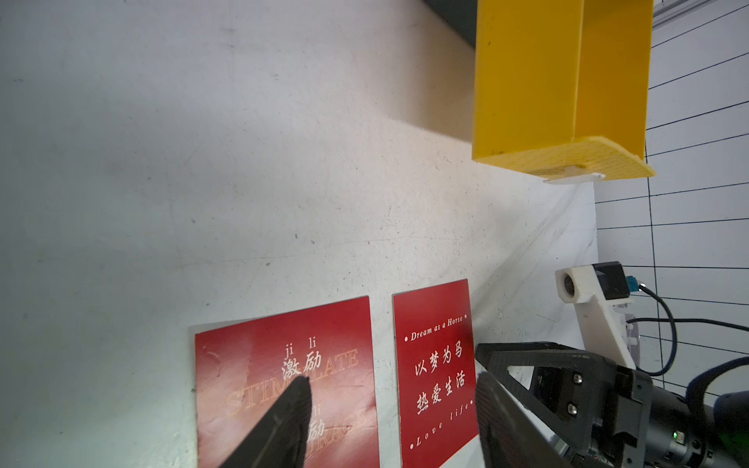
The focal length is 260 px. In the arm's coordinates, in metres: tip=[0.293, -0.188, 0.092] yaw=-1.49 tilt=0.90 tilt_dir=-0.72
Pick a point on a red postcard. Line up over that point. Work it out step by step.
Red postcard: at (251, 356)
Going straight down, the gripper lands at: (299, 339)
Gap right in the image ~ -0.025 m
Gap up in the image ~ -0.003 m
Image right, in the arm's axes = (cos(yaw), sin(yaw)) = (cos(-1.49), sin(-1.49)) = (0.081, -0.997)
Image up, in the arm's axes = (-sin(yaw), cos(yaw)) = (0.997, 0.081)
Move = gap right * image right + gap up * image up = -0.025 * (0.081, -0.997) + (-0.003) * (0.997, 0.081) = (-0.005, 0.025) m
New position = tip + move = (0.293, -0.188) + (-0.005, 0.025) = (0.288, -0.163) m
Length of the move = sqrt((-0.005)**2 + 0.025**2) = 0.025 m
Lined up already (within 0.02 m)? 0.025 >= 0.02, so no
